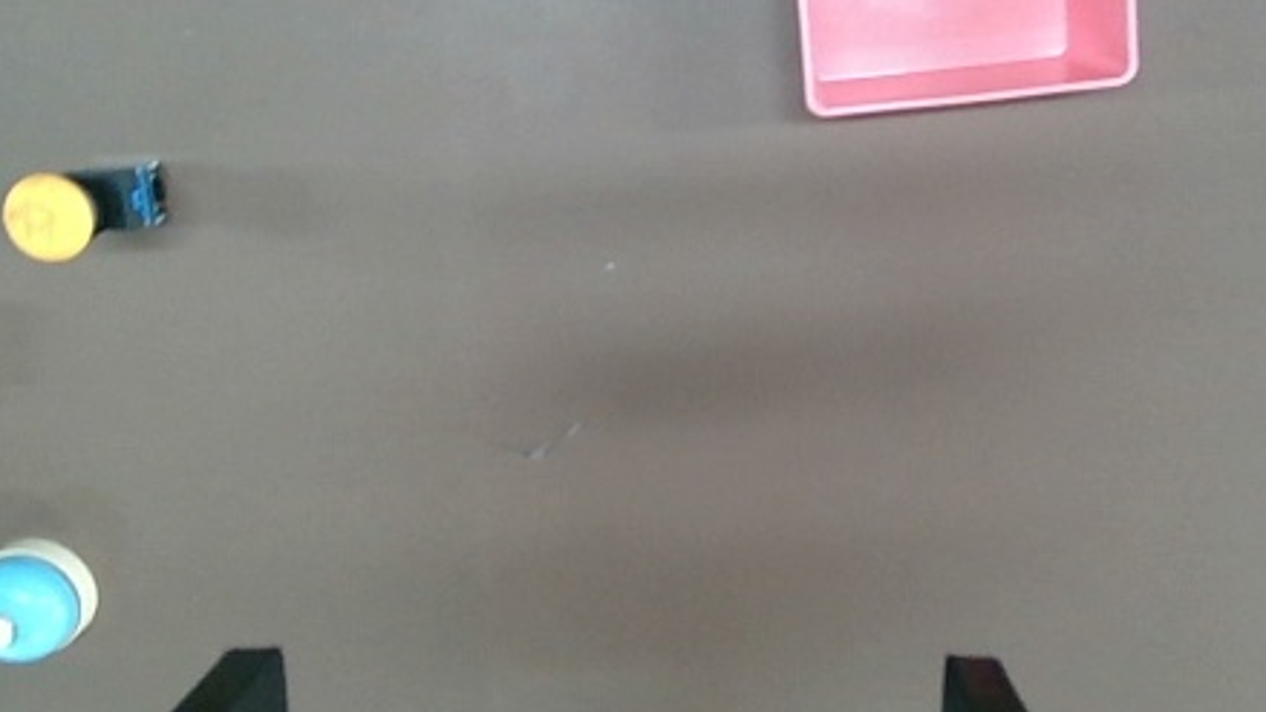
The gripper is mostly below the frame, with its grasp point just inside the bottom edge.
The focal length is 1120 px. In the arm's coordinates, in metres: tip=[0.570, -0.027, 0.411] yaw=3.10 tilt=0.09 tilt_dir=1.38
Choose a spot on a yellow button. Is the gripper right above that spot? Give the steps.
Yellow button: at (47, 214)
Going straight down, the gripper lands at: (681, 226)
Offset right in the picture ≈ -0.280 m
Offset up in the picture ≈ 0.020 m
Picture right, in the arm's axes = (cos(yaw), sin(yaw)) = (cos(3.10), sin(3.10)) = (-0.999, 0.042)
Picture up, in the arm's axes = (-sin(yaw), cos(yaw)) = (-0.042, -0.999)
Move = offset right × picture right + offset up × picture up = -0.280 × (-0.999, 0.042) + 0.020 × (-0.042, -0.999) = (0.279, -0.032) m
Target = tip + move = (0.570, -0.027) + (0.279, -0.032) = (0.849, -0.059) m
Distance to move = √(0.279² + (-0.032)²) = 0.281 m
Lined up (within 0.02 m)? 0.281 ≥ 0.02, so no
